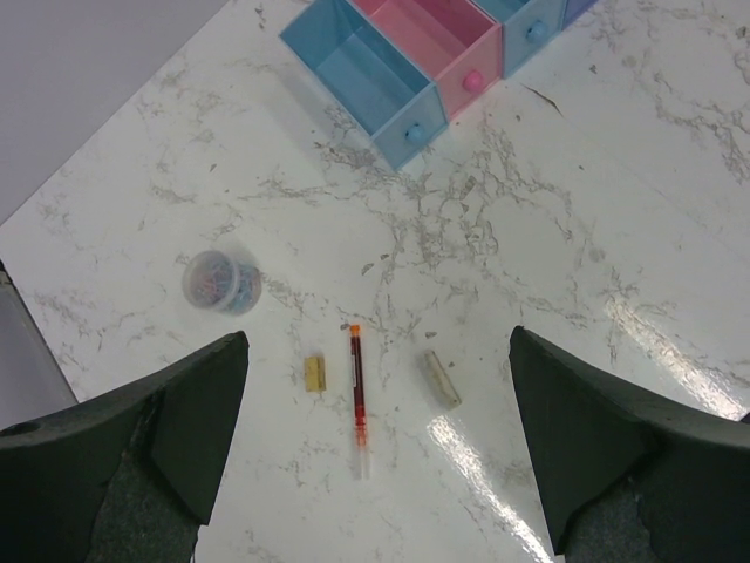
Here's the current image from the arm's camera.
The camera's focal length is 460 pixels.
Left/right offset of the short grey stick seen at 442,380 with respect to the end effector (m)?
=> 0.055 m to the right
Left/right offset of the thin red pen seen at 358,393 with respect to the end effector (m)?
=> 0.020 m to the left
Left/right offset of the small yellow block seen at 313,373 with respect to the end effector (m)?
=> 0.063 m to the left
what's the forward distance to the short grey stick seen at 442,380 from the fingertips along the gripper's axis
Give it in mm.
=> 111 mm
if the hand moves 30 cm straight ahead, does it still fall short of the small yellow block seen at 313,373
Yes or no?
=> no
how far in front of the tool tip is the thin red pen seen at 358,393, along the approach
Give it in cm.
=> 11.4 cm
